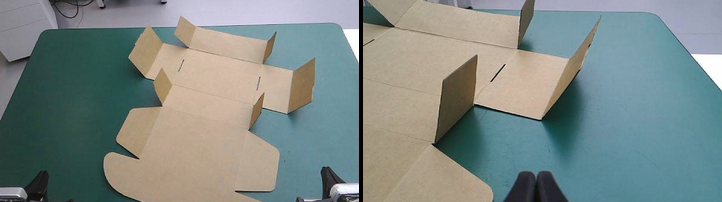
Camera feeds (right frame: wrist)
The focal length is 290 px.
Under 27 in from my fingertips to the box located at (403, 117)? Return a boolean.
True
